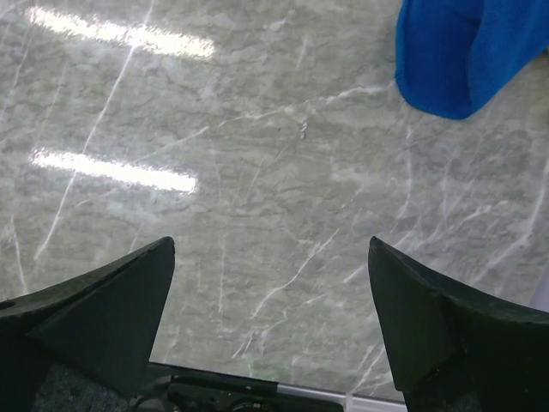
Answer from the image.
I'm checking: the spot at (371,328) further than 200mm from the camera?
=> Yes
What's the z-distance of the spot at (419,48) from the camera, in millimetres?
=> 266mm
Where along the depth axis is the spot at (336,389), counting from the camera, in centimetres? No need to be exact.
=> 38cm
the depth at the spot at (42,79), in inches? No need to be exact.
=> 11in
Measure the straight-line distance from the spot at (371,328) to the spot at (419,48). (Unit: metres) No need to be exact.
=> 0.27m
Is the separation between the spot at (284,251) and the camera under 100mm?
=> No
